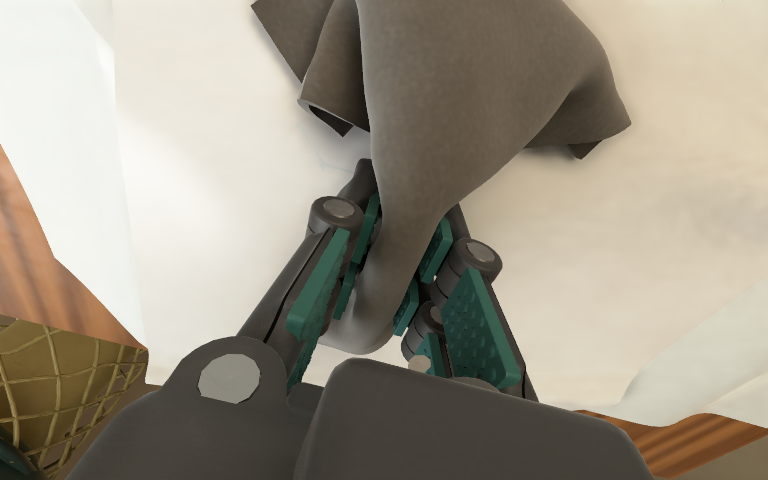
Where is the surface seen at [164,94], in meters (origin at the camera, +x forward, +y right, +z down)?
(0.132, -0.091, -0.060)

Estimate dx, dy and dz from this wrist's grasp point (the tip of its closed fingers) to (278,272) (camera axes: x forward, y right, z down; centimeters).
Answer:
(4.9, -6.4, 1.9)

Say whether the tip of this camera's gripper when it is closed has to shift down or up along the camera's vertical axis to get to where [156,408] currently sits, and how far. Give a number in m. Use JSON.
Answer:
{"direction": "down", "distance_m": 0.021}

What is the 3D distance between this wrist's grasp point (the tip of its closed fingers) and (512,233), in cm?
7.9

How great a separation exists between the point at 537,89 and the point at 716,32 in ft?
0.37

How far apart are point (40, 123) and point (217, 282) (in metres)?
0.13

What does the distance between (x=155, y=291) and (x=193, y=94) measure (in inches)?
5.03

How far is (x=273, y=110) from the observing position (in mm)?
136

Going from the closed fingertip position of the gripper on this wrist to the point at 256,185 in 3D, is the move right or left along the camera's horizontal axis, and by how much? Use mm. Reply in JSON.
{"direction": "left", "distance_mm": 64}

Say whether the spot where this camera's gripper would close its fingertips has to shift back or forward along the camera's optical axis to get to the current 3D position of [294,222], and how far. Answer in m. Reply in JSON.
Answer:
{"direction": "forward", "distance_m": 0.029}

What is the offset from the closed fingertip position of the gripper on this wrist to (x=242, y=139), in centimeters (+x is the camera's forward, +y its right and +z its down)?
(0.5, -6.5, -4.5)

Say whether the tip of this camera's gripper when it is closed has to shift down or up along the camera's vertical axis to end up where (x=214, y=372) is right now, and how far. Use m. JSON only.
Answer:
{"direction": "down", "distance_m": 0.019}

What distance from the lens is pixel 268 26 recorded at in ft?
0.39

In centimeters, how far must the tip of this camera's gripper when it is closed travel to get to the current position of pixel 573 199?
10.5

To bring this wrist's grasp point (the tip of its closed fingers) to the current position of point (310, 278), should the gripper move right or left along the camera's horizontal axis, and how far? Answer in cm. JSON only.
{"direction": "left", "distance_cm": 1.8}

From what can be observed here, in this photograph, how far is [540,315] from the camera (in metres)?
0.23

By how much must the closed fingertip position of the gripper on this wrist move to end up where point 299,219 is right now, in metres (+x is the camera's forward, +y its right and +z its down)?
(0.028, -0.046, -0.011)

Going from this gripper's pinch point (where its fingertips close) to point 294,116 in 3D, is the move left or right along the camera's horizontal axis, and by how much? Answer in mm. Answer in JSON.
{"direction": "left", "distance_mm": 41}

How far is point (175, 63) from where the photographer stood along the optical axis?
127 millimetres

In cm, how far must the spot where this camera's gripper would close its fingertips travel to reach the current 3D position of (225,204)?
8.6
